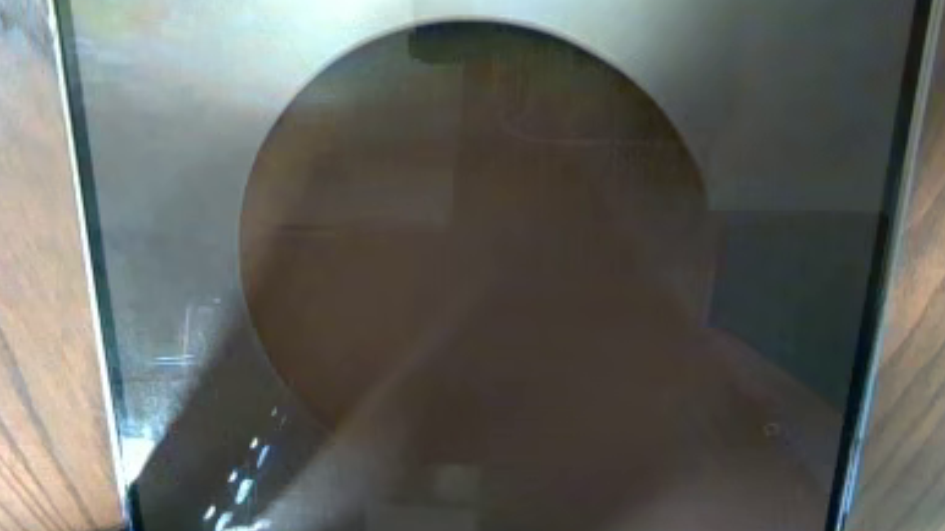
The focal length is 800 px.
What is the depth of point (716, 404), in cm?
8.5
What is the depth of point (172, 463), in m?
0.089
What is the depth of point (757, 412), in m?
0.085
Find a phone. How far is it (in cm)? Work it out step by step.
Pixel: (495, 106)
Opposite edges: (96, 298), (882, 298)
Span in pixels = 882 - 96 = 786 px
Real span ≈ 8.2 cm
Distance from the camera = focal length * real span / span in pixels = 800 * 8.2 / 786 = 8.3 cm
